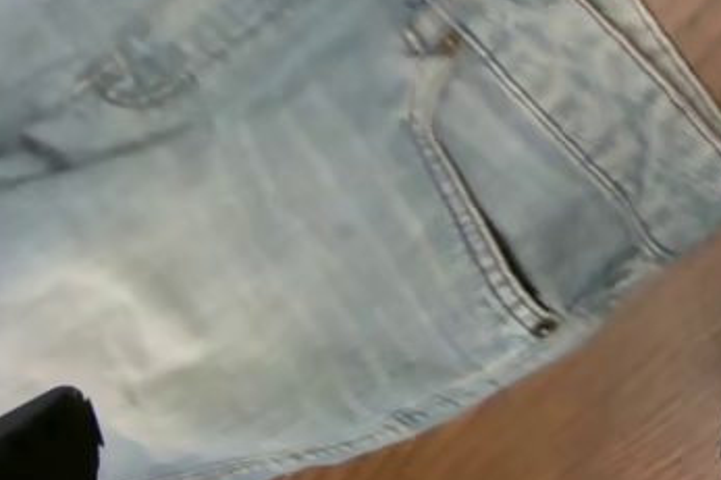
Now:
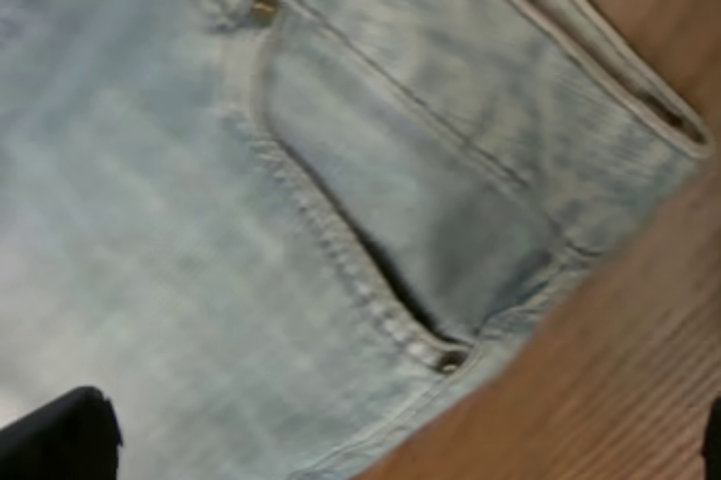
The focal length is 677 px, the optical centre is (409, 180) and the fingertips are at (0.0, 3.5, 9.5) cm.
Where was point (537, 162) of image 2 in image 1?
[639, 177]
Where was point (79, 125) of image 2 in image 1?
[285, 111]
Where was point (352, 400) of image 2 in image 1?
[459, 351]
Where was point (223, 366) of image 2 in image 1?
[355, 316]
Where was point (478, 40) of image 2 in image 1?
[609, 85]
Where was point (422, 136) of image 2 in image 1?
[553, 150]
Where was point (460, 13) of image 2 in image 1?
[599, 65]
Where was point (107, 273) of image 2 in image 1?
[276, 229]
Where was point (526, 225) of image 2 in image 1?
[621, 226]
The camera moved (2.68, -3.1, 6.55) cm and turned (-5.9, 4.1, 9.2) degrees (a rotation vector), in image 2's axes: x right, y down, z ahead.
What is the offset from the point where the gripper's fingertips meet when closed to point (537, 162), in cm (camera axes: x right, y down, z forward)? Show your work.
Same point in image 1: (639, 177)
Lens distortion: small
With the camera's turn undone = (639, 177) rotated by (5.9, -4.1, -9.2) degrees = (579, 76)
Shift in y = 76 − 162 = -86 px
Pixels from centre = 76 − 180 = -104 px
Depth = (focal length × move down − pixels from centre × move ahead) ÷ shift = (677 × (-3.1) − (-104) × 6.55) ÷ (-86) = (-2098.7 − (-681.2)) ÷ (-86) = -1417.5 ÷ (-86) = 16.5 cm
Right of the camera = (x − centre x) × depth ÷ focal length = (537 − 409) × 16.5 ÷ 677 = 3.1 cm
Down from the camera = (y − centre y) × depth ÷ focal length = (162 − 180) × 16.5 ÷ 677 = -0.4 cm
From the fingertips = (right, down, depth) − fingertips = (3.1, -0.4, 16.5) − (0.0, 3.5, 9.5) = (3.1, -3.9, 7.0) cm
Between the fingers? no
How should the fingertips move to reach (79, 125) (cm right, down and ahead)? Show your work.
Same point in image 1: (285, 111)
Lens distortion: small
With the camera's turn undone = (285, 111) rotated by (5.9, -4.1, -9.2) degrees = (217, 64)
Shift in x = 217 − 79 = 138 px
Pixels from centre = 217 − 409 = -192 px
Depth = (focal length × move right − pixels from centre × move ahead) ÷ shift = (677 × 2.68 − (-192) × 6.55) ÷ 138 = (1814.36 − (-1257.6)) ÷ 138 = 3071.96 ÷ 138 = 22.3 cm
Right of the camera = (x − centre x) × depth ÷ focal length = (79 − 409) × 22.3 ÷ 677 = -10.9 cm
Down from the camera = (y − centre y) × depth ÷ focal length = (125 − 180) × 22.3 ÷ 677 = -1.8 cm
From the fingertips = (right, down, depth) − fingertips = (-10.9, -1.8, 22.3) − (0.0, 3.5, 9.5) = (-10.9, -5.3, 12.8) cm
Between the fingers? no
